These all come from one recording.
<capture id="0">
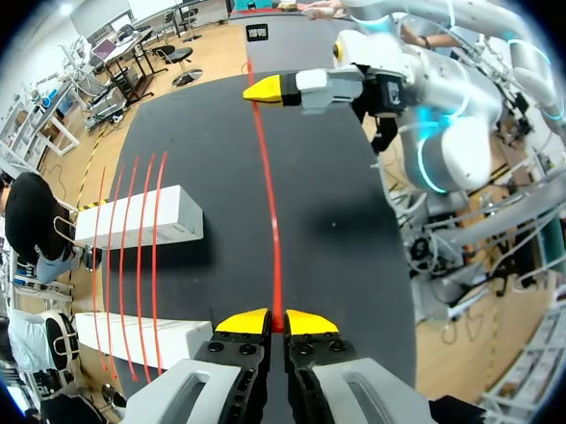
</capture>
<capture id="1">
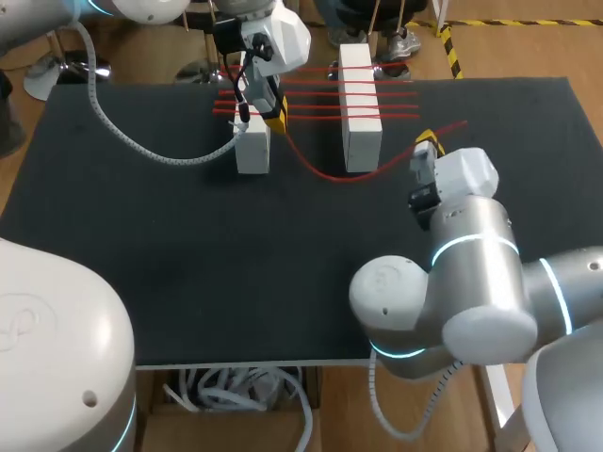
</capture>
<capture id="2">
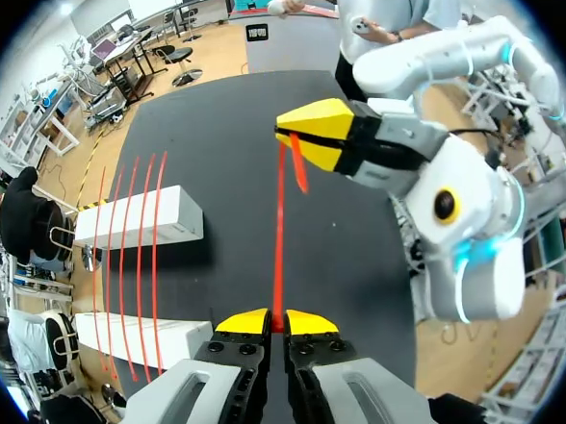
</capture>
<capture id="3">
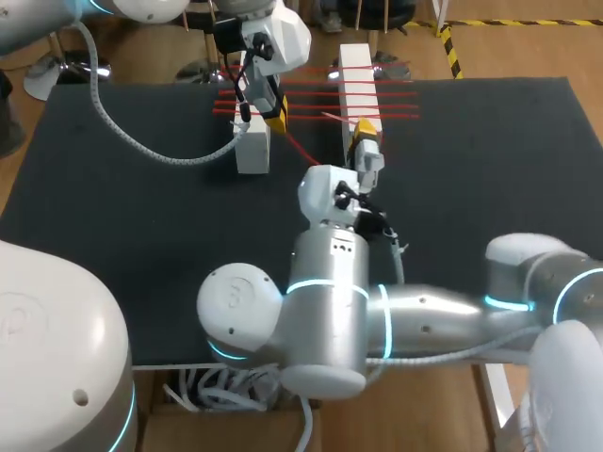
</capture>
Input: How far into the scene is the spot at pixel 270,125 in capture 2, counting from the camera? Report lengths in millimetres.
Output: It's 468 millimetres away.
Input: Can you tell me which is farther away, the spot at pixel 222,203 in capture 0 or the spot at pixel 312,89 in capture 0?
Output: It's the spot at pixel 222,203 in capture 0.
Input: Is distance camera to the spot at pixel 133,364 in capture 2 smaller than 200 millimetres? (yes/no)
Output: No
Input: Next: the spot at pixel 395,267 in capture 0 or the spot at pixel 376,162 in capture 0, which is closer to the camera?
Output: The spot at pixel 395,267 in capture 0 sits closer.
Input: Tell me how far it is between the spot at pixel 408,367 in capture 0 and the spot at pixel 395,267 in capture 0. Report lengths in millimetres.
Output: 233 millimetres
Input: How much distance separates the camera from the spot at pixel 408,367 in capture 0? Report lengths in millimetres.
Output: It's roughly 271 millimetres from the lens.
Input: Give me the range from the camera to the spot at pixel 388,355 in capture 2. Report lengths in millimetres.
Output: Looks like 288 millimetres.
